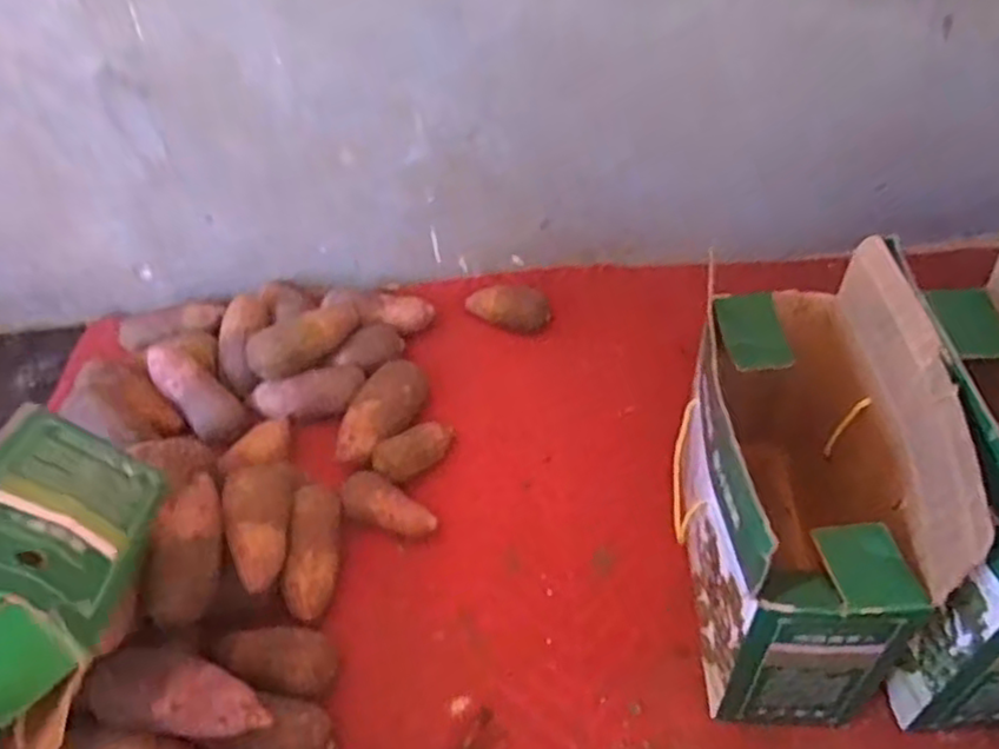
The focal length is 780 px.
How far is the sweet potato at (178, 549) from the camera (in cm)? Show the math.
Endpoints: (198, 473), (175, 625)
Physical size ≈ 16.9 cm
Apparent size = √((198 − 175)² + (625 − 473)²) = 154 px
Distance = focal length × physical size / apparent size = 780 × 16.9 / 154 = 85.6 cm
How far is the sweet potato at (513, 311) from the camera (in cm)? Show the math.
Endpoints: (465, 298), (551, 315)
Physical size ≈ 13.4 cm
Apparent size = √((551 − 465)² + (315 − 298)²) = 88 px
Distance = focal length × physical size / apparent size = 780 × 13.4 / 88 = 118.8 cm
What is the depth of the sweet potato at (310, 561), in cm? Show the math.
Endpoints: (325, 485), (302, 622)
Physical size ≈ 16.2 cm
Apparent size = √((325 − 302)² + (622 − 485)²) = 139 px
Distance = focal length × physical size / apparent size = 780 × 16.2 / 139 = 90.9 cm
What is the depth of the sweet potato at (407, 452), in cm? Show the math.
Endpoints: (376, 472), (451, 428)
Physical size ≈ 11.3 cm
Apparent size = √((451 − 376)² + (472 − 428)²) = 87 px
Distance = focal length × physical size / apparent size = 780 × 11.3 / 87 = 101.3 cm
